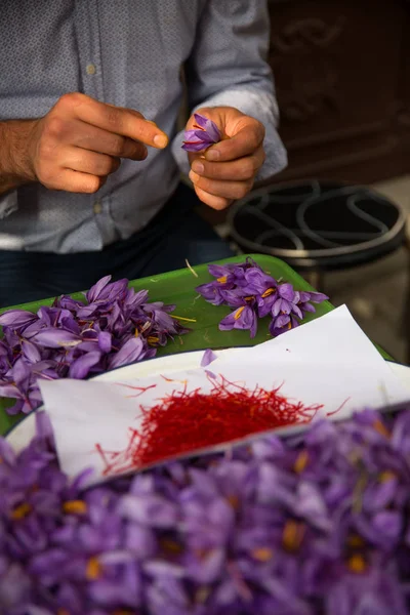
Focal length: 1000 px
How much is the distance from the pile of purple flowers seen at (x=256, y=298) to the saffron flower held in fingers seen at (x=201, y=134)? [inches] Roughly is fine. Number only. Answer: 6
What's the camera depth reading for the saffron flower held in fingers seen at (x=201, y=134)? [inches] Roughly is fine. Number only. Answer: 36
